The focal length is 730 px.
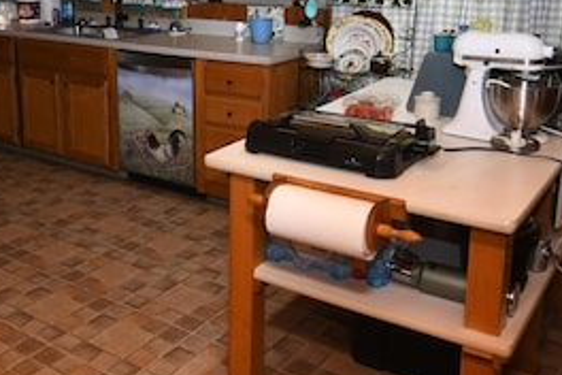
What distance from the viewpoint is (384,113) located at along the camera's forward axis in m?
2.58

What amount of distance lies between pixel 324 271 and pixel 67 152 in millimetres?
2837

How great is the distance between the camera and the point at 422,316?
2118mm

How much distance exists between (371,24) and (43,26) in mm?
2342

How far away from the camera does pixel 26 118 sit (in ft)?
15.7

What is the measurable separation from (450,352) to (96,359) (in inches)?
48.3

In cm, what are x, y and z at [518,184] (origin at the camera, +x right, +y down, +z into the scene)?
(62, -2, 205)

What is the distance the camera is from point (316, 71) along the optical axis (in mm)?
4070

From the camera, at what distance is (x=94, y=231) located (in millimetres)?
3760

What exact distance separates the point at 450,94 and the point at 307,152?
75cm

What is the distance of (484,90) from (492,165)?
310mm

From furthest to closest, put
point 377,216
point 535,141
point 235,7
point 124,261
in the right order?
point 235,7
point 124,261
point 535,141
point 377,216

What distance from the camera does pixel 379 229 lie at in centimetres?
192

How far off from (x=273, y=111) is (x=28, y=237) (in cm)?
144

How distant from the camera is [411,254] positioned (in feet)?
7.50

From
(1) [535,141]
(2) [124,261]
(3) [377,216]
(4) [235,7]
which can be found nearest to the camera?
(3) [377,216]

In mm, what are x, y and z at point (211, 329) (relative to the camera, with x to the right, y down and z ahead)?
(-280, 547, 2914)

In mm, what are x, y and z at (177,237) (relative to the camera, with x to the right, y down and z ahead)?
(-535, 252, 3739)

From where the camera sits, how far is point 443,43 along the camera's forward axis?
292 cm

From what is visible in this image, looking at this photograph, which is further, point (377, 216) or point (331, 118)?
point (331, 118)

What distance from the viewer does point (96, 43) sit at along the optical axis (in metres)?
4.27

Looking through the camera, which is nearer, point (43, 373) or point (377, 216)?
point (377, 216)

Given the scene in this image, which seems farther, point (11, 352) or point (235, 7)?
point (235, 7)
